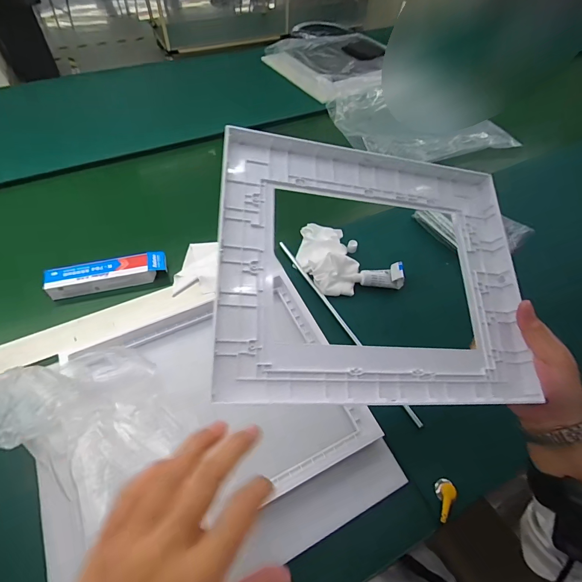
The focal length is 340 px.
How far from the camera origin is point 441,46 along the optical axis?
143.3cm

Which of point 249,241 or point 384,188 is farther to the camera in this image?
point 384,188

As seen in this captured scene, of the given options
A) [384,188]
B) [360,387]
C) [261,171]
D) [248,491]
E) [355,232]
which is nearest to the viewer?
[248,491]

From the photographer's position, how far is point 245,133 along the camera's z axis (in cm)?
33.1

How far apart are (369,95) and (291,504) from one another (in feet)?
3.128

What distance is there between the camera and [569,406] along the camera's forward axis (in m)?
0.307

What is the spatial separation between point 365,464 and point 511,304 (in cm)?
24.9

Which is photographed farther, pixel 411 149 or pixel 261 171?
pixel 411 149

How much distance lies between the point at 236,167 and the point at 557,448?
1.336ft

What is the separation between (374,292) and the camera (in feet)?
1.836

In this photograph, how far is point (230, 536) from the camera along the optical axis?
175mm

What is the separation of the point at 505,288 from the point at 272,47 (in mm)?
1065

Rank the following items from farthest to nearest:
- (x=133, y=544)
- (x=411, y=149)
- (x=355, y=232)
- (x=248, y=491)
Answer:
(x=411, y=149)
(x=355, y=232)
(x=248, y=491)
(x=133, y=544)

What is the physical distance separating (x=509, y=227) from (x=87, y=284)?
2.283 feet

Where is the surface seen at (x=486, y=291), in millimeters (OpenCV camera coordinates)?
(201, 0, 350)

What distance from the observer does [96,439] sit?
31.3 cm

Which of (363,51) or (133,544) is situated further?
(363,51)

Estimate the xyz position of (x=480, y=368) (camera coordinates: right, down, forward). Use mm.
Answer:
(180, 74, 322)

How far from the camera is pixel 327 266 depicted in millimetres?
547

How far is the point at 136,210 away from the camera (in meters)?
0.829

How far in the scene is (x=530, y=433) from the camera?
33.7 centimetres

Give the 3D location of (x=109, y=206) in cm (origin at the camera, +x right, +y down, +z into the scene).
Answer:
(-43.3, -20.2, 81.1)

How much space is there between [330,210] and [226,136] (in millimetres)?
379
